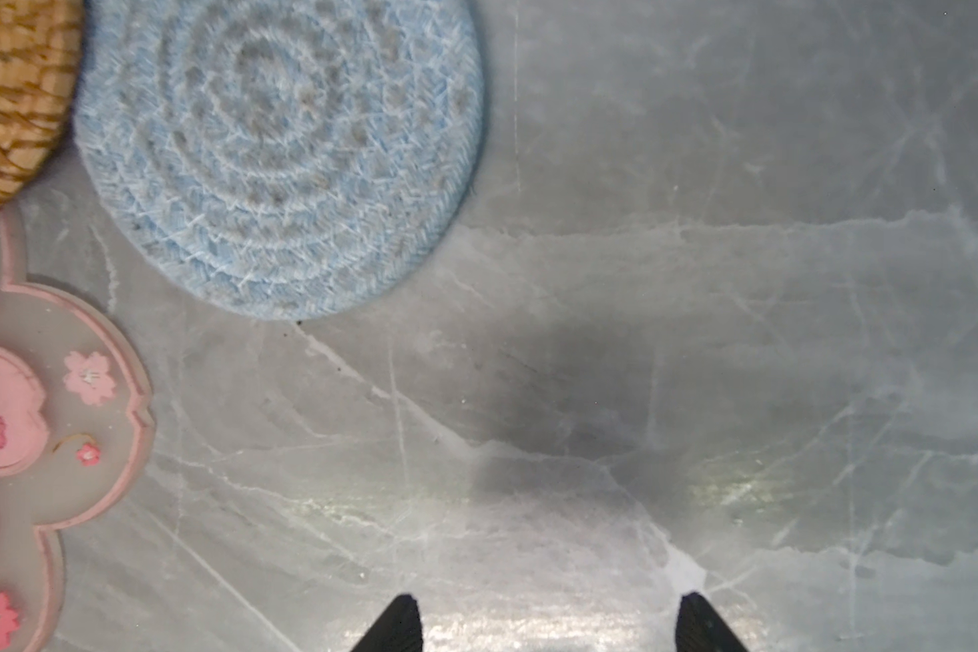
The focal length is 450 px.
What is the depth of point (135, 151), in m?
0.12
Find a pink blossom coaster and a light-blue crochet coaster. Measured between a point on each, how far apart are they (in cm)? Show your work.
Pink blossom coaster: pixel (35, 383), depth ≈ 13.0 cm
Light-blue crochet coaster: pixel (280, 108), depth ≈ 11.2 cm
Gap across the image ≈ 10.4 cm
Depth gap = 13.0 - 11.2 = 1.8 cm
Total distance = √(gap across the image² + depth gap²) = √(10.4² + 1.8²) = 10.6 cm
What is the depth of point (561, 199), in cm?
11.3
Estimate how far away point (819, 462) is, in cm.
11.4
